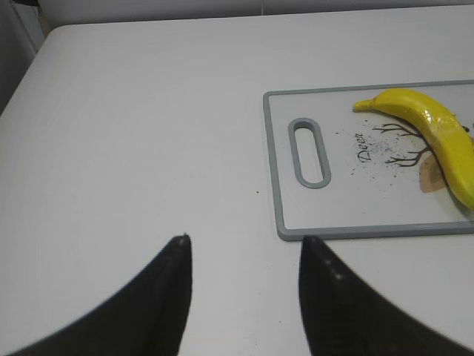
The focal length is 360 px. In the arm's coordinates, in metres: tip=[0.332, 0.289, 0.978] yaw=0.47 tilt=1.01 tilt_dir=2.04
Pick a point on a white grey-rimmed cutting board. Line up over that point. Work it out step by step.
White grey-rimmed cutting board: pixel (275, 147)
Going straight down, the gripper lands: below the picture
Error right in the picture ≈ 0.041 m
Error up in the picture ≈ 0.242 m
Picture right, in the arm's axes = (cos(yaw), sin(yaw)) = (cos(0.47), sin(0.47)) = (0.892, 0.453)
Picture up, in the arm's axes = (-sin(yaw), cos(yaw)) = (-0.453, 0.892)
Move = error right × picture right + error up × picture up = 0.041 × (0.892, 0.453) + 0.242 × (-0.453, 0.892) = (-0.073, 0.234) m
Goal = tip + move = (0.332, 0.289) + (-0.073, 0.234) = (0.259, 0.523) m
Distance to move = √((-0.073)² + 0.234²) = 0.245 m
Lined up before moving (within 0.02 m)? 0.245 ≥ 0.02, so no
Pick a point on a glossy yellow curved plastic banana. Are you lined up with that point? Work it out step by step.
Glossy yellow curved plastic banana: pixel (436, 133)
Going straight down, the gripper lands: below the picture
Error right in the picture ≈ 0.218 m
Error up in the picture ≈ 0.235 m
Picture right, in the arm's axes = (cos(yaw), sin(yaw)) = (cos(0.47), sin(0.47)) = (0.892, 0.453)
Picture up, in the arm's axes = (-sin(yaw), cos(yaw)) = (-0.453, 0.892)
Move = error right × picture right + error up × picture up = 0.218 × (0.892, 0.453) + 0.235 × (-0.453, 0.892) = (0.088, 0.308) m
Goal = tip + move = (0.332, 0.289) + (0.088, 0.308) = (0.420, 0.597) m
Distance to move = √(0.088² + 0.308²) = 0.320 m
Lined up (within 0.02 m)? 0.320 ≥ 0.02, so no
